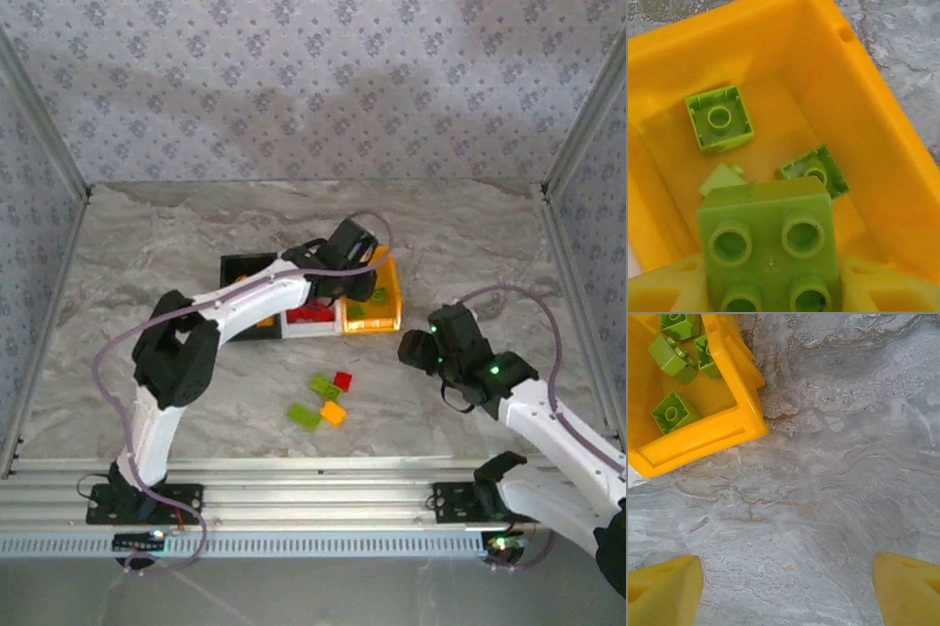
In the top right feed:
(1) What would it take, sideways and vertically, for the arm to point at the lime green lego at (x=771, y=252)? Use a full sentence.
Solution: For a straight-on approach to the lime green lego at (x=771, y=252), shift the end effector 0.1 cm to the left and 1.8 cm up.
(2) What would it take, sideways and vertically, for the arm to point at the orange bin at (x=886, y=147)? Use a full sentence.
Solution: For a straight-on approach to the orange bin at (x=886, y=147), shift the end effector 5.0 cm to the right and 1.4 cm up.
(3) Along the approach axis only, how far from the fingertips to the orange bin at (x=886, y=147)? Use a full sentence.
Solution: Along where the gripper points, the separation between its tips and the orange bin at (x=886, y=147) is 6.0 cm.
